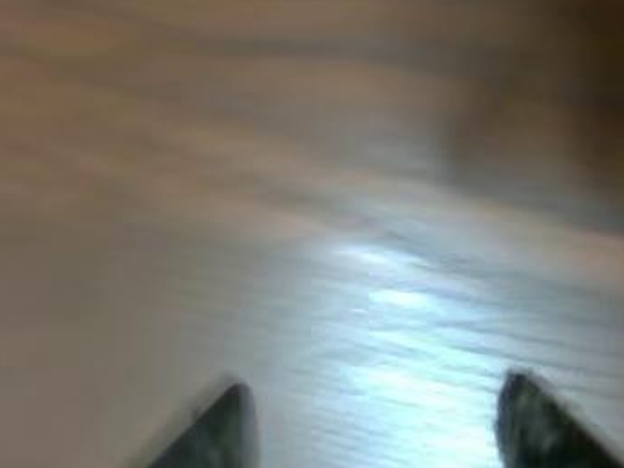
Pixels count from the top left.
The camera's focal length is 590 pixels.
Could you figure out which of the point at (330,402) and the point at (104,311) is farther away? point at (104,311)
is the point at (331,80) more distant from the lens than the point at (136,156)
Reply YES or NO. NO
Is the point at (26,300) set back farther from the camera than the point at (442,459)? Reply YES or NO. YES
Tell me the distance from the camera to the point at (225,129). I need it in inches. 6.2
